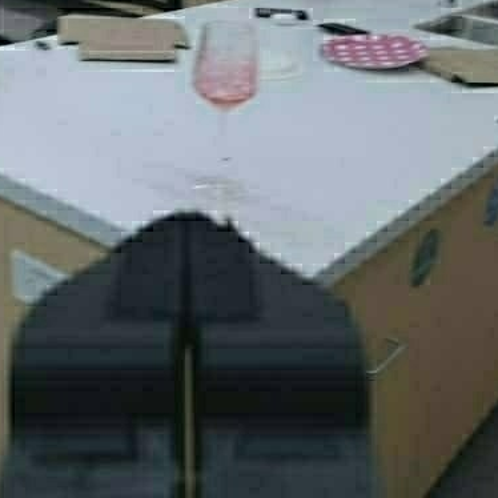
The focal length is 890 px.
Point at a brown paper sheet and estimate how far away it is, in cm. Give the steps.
Location: (123, 36)
Opposite edges: (59, 37), (182, 39)
Apparent span = √((182 − 59)² + (39 − 37)²) = 123 px
Real span ≈ 24.2 cm
Depth = focal length × real span / apparent span = 890 × 24.2 / 123 = 175.1 cm
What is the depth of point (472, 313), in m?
1.590
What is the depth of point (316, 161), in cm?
122.1
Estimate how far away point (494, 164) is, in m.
1.344
